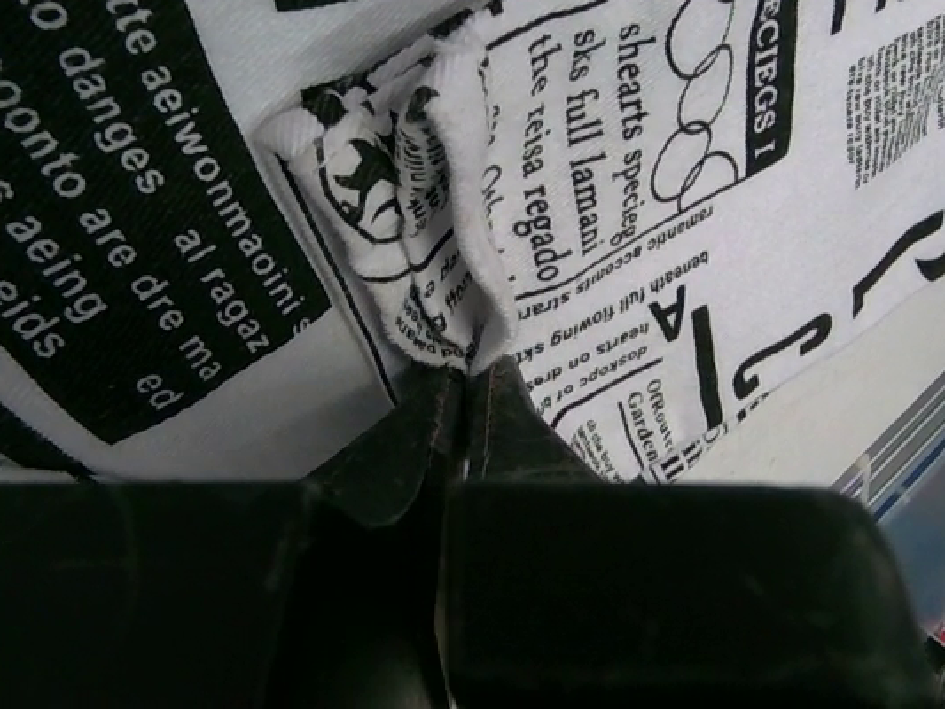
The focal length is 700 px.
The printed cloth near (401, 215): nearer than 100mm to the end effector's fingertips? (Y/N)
Y.
